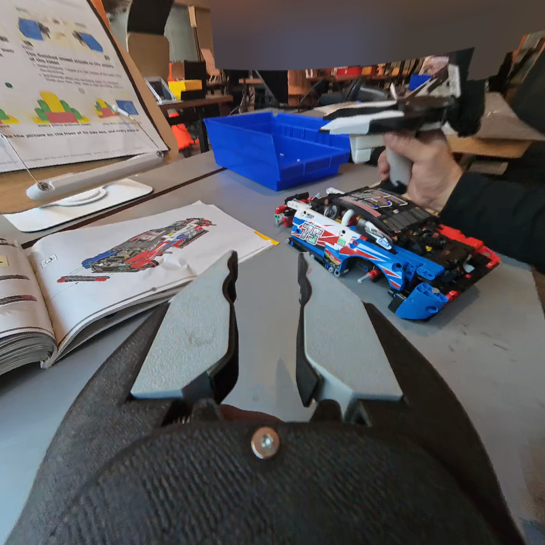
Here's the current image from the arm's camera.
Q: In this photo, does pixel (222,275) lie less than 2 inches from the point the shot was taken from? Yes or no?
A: no
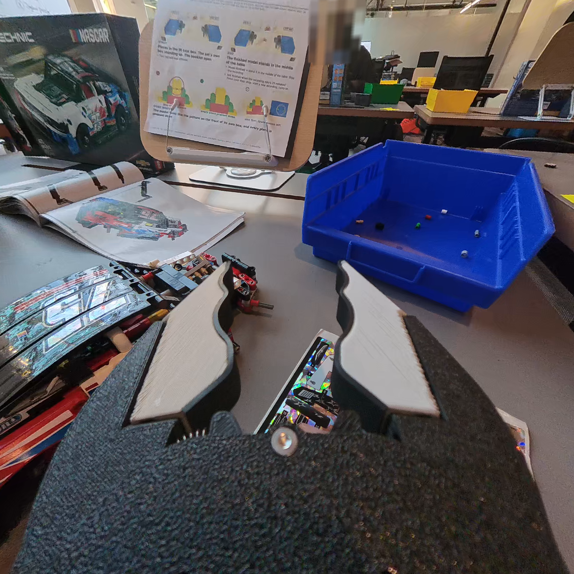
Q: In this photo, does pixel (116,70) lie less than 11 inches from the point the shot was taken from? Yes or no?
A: no
